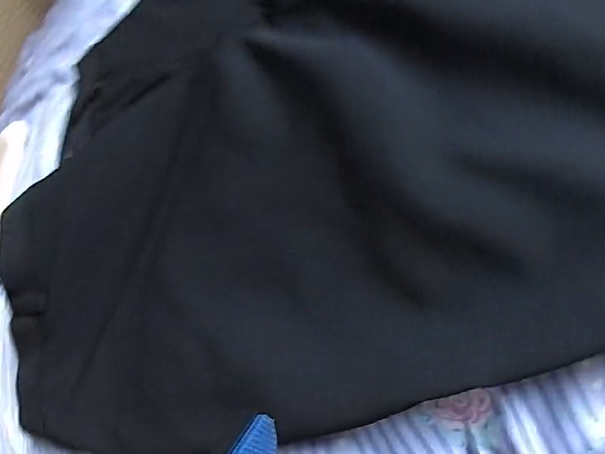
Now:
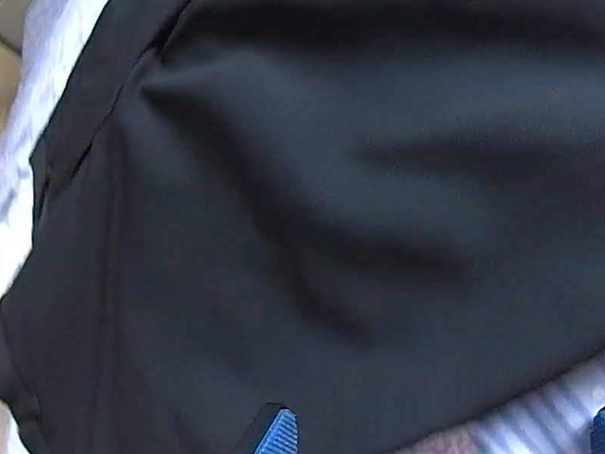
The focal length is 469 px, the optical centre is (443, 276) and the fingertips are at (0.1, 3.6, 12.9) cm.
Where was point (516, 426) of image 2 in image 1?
[527, 399]
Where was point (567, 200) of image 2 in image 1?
out of view
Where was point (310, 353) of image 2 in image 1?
[371, 308]
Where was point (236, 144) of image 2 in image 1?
[337, 118]
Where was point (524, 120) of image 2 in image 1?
[588, 169]
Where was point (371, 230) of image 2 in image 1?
[449, 221]
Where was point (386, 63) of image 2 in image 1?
[488, 93]
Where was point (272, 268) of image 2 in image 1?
[347, 231]
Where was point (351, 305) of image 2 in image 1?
[420, 276]
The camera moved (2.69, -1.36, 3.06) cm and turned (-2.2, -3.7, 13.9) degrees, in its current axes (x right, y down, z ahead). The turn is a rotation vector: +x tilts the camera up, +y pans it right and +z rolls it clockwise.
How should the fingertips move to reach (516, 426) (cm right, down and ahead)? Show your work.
Same point in image 1: (527, 399)
Lens distortion: small
Without the rotation = (527, 399) rotated by (2.2, 3.7, -13.9) degrees = (583, 354)
Shift in y = 354 − 426 = -72 px
Pixels from centre = 354 − 276 = 78 px
Depth = (focal length × move down − pixels from centre × move ahead) ÷ shift = (469 × (-1.36) − 78 × 3.06) ÷ (-72) = (-637.84 − 238.68) ÷ (-72) = -876.52 ÷ (-72) = 12.2 cm
Right of the camera ≈ 2.0 cm
Down from the camera ≈ 4.1 cm
From the fingertips = (right, down, depth) − fingertips = (2.0, 4.1, 12.2) − (0.1, 3.6, 12.9) = (1.9, 0.5, -0.7) cm
Would the fingertips close on that exact spot? yes
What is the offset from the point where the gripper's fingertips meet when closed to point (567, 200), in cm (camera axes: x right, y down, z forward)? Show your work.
Same point in image 1: out of view, so can't triangulate
Depth by eye ≈ 11.0 cm
Right of the camera = (x − centre x) × depth ÷ focal length = (567 − 443) × 11.0 ÷ 469 = 2.9 cm
Down from the camera = (y − centre y) × depth ÷ focal length = (200 − 276) × 11.0 ÷ 469 = -1.8 cm
From the fingertips = (right, down, depth) − fingertips = (2.9, -1.8, 11.0) − (0.1, 3.6, 12.9) = (2.8, -5.4, -1.9) cm
Would the fingertips close on that exact spot? no
